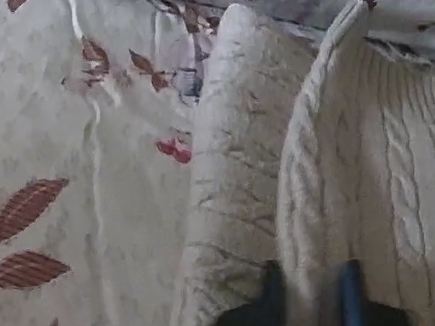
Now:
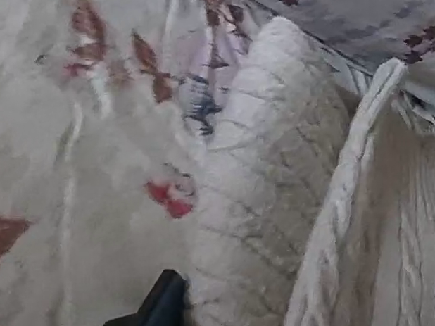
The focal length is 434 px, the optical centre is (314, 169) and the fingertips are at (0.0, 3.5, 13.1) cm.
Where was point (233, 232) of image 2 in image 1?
[216, 149]
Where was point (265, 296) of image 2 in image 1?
[250, 190]
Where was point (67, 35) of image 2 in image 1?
[80, 64]
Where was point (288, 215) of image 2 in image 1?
[263, 132]
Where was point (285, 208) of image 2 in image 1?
[260, 127]
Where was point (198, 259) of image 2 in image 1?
[195, 175]
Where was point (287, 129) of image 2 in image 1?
[249, 73]
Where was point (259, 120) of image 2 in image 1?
[226, 74]
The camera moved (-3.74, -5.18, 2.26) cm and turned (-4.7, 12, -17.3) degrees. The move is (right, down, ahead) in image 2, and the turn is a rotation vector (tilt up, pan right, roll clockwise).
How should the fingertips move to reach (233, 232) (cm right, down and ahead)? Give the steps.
In image 1: (216, 149)
Lens distortion: small
Without the rotation = (216, 149) rotated by (4.7, -12, 17.3) degrees = (131, 66)
Shift in y = 66 - 232 = -166 px
Pixels from centre = 66 - 169 = -103 px
Depth = (focal length * move down - pixels from centre * move ahead) / shift = (434 * (-5.18) - (-103) * 2.26) / (-166) = (-2248.12 - (-232.78)) / (-166) = -2015.34 / (-166) = 12.1 cm
Right of the camera = (x - centre x) * depth / focal length = (233 - 314) * 12.1 / 434 = -2.3 cm
Down from the camera = (y - centre y) * depth / focal length = (232 - 169) * 12.1 / 434 = 1.8 cm
From the fingertips = (right, down, depth) - fingertips = (-2.3, 1.8, 12.1) - (0.0, 3.5, 13.1) = (-2.3, -1.7, -1.0) cm
Is that point where the fingertips would close? no
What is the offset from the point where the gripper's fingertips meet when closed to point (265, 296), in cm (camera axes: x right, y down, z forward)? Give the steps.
In image 1: (250, 190)
Lens distortion: small
Without the rotation = (250, 190) rotated by (4.7, -12, 17.3) degrees = (156, 120)
Shift in y = 120 - 296 = -176 px
Pixels from centre = 120 - 169 = -49 px
Depth = (focal length * move down - pixels from centre * move ahead) / shift = (434 * (-5.18) - (-49) * 2.26) / (-176) = (-2248.12 - (-110.74)) / (-176) = -2137.38 / (-176) = 12.1 cm
Right of the camera = (x - centre x) * depth / focal length = (265 - 314) * 12.1 / 434 = -1.4 cm
Down from the camera = (y - centre y) * depth / focal length = (296 - 169) * 12.1 / 434 = 3.5 cm
From the fingertips = (right, down, depth) - fingertips = (-1.4, 3.5, 12.1) - (0.0, 3.5, 13.1) = (-1.4, 0.0, -1.0) cm
Is that point where the fingertips would close? yes
